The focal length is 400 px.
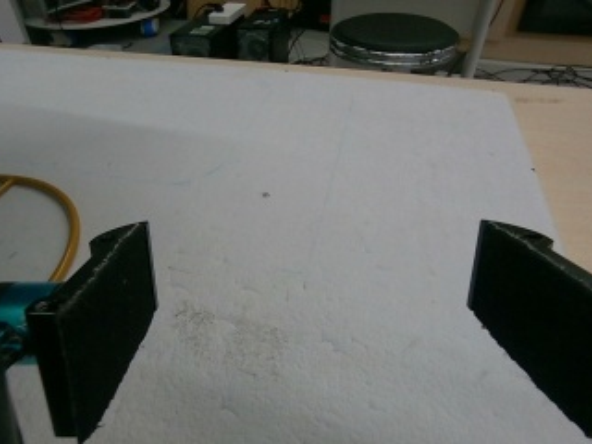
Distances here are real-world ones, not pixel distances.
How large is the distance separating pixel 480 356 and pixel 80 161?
25.8 cm

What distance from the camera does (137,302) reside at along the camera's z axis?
8.6cm

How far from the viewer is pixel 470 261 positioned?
0.203 m

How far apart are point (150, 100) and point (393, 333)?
0.912 ft

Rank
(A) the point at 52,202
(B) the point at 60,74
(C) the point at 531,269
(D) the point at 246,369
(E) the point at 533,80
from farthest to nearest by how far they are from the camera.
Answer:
(E) the point at 533,80 > (B) the point at 60,74 > (A) the point at 52,202 > (D) the point at 246,369 > (C) the point at 531,269

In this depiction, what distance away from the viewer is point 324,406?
147 millimetres

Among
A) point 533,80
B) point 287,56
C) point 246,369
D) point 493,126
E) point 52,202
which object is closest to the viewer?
point 246,369

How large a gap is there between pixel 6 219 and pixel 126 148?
0.090 meters

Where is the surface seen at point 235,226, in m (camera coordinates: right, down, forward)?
(-0.033, 0.002, 0.218)

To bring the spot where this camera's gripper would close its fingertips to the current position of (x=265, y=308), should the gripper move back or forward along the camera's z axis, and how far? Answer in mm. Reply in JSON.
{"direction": "forward", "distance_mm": 65}

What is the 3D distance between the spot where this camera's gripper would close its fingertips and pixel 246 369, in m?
0.070

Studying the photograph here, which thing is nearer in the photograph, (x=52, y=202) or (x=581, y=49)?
(x=52, y=202)

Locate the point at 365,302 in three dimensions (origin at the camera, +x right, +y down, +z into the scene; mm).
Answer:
(31, 36, 183)

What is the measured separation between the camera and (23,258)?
0.193 m

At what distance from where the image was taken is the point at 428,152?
27.8 cm

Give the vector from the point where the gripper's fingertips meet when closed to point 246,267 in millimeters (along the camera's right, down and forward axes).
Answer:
(-25, 16, 83)

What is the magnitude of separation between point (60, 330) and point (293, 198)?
184mm

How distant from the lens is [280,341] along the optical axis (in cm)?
16.6

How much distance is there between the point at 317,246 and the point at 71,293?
0.151 m

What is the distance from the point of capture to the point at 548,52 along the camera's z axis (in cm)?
213.1

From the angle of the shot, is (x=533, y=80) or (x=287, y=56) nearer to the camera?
(x=287, y=56)

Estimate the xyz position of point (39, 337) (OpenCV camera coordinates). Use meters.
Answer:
(-0.039, 0.018, 0.058)

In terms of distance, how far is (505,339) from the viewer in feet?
0.299

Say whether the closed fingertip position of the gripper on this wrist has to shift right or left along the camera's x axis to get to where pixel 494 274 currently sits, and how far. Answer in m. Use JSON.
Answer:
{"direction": "right", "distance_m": 0.044}

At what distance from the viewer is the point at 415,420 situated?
14.4 centimetres

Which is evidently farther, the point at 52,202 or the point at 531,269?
the point at 52,202

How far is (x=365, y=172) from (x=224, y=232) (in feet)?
0.329
